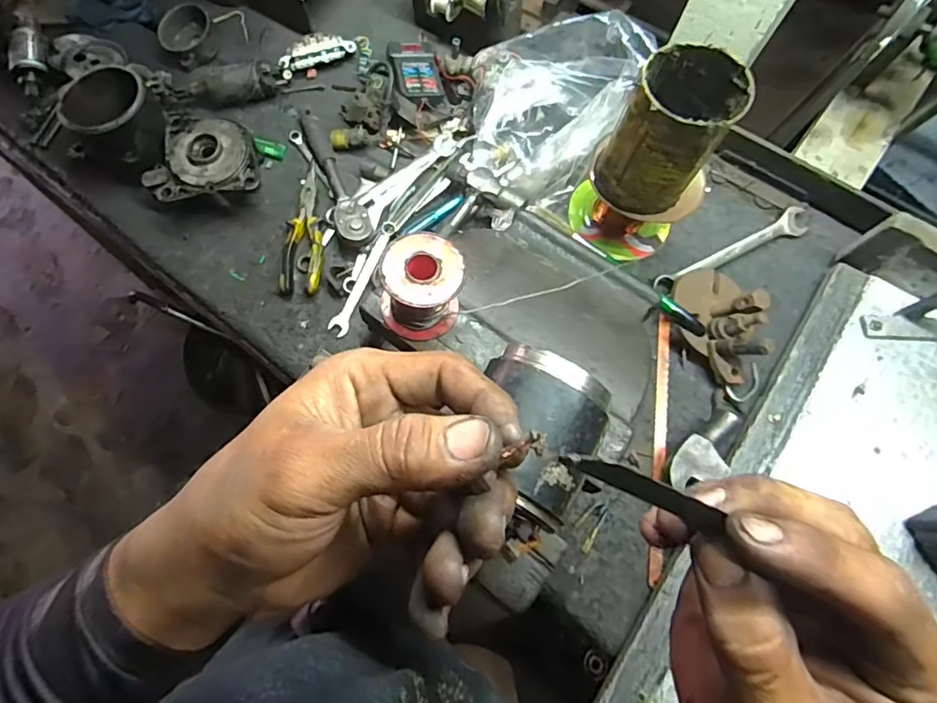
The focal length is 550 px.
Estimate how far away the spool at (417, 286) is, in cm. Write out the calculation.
Edge pixels: (422, 232), (422, 341)
Actual size across the view ≈ 7.2 cm
Apparent size = 341 - 232 = 109 px
Distance = focal length * actual size / apparent size = 550 * 7.2 / 109 = 36.3 cm
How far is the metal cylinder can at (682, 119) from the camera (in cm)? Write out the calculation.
Edge pixels: (724, 51), (609, 204)
Actual size across the view ≈ 14.6 cm
Apparent size = sqrt((724 - 609)^2 + (204 - 51)^2) = 191 px
Distance = focal length * actual size / apparent size = 550 * 14.6 / 191 = 42.0 cm
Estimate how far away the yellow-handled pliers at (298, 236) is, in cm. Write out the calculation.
Edge pixels: (311, 161), (290, 296)
Actual size across the view ≈ 17.9 cm
Apparent size = sqrt((311 - 290)^2 + (296 - 161)^2) = 137 px
Distance = focal length * actual size / apparent size = 550 * 17.9 / 137 = 71.9 cm
